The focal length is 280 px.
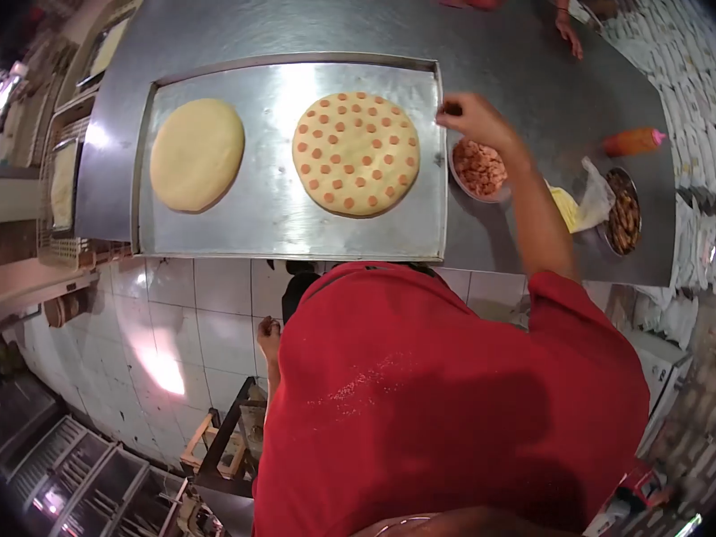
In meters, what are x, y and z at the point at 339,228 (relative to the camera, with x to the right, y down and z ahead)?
(-0.037, -0.078, 0.533)

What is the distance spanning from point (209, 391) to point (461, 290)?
1739 millimetres

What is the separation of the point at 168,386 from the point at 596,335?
2281 mm

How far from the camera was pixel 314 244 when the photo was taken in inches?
21.20

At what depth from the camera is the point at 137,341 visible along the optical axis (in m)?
1.47

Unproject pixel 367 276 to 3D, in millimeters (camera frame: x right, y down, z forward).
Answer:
(14, 11, 391)

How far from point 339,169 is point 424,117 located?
0.22 meters

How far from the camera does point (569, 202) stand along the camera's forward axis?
0.52 meters

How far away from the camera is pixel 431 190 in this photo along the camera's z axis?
20.60 inches

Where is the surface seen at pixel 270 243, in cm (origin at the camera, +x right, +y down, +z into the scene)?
(-18.0, -5.0, 54.3)

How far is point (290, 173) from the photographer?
1.715 feet

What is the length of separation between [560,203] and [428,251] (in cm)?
36.8

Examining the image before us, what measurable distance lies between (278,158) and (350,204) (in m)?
0.19

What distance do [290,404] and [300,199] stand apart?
0.40 meters

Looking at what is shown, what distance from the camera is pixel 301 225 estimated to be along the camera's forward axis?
53.8 cm

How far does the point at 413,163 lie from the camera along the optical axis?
0.49 m

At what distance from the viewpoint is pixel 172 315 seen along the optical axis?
4.711 ft

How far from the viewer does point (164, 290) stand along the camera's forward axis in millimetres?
1392
